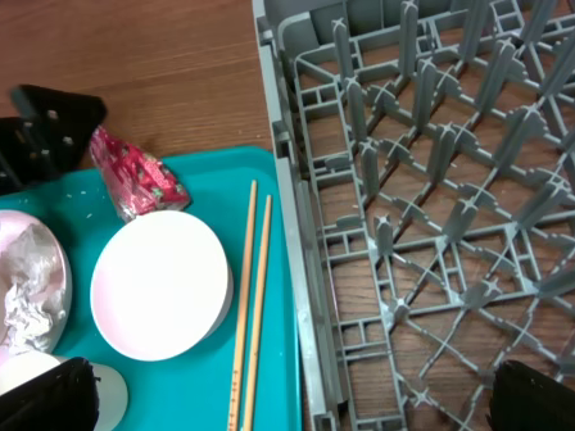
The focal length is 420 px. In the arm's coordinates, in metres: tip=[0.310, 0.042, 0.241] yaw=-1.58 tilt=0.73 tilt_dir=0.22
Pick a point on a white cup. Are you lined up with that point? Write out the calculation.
White cup: pixel (27, 366)
Where the gripper would land if lowered straight down: (355, 359)
Offset right in the image: about -0.230 m
Offset up in the image: about -0.008 m
Image right, in the arm's axes = (cos(yaw), sin(yaw)) = (cos(-1.58), sin(-1.58)) = (-0.009, -1.000)
Image up, in the arm's axes = (-sin(yaw), cos(yaw)) = (1.000, -0.009)
Move = offset right * image right + offset up * image up = -0.230 * (-0.009, -1.000) + (-0.008) * (1.000, -0.009) = (-0.006, 0.230) m
Goal = tip + move = (0.310, 0.042) + (-0.006, 0.230) = (0.304, 0.272) m
Distance to move = sqrt((-0.006)^2 + 0.230^2) = 0.230 m
Lined up (within 0.02 m)? 0.230 >= 0.02, so no
